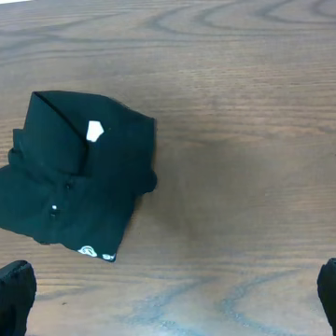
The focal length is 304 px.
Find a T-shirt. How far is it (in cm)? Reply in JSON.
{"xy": [72, 177], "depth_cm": 37.6}
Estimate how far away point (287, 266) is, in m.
0.37
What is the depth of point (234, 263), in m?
0.38
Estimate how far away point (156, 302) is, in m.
0.37
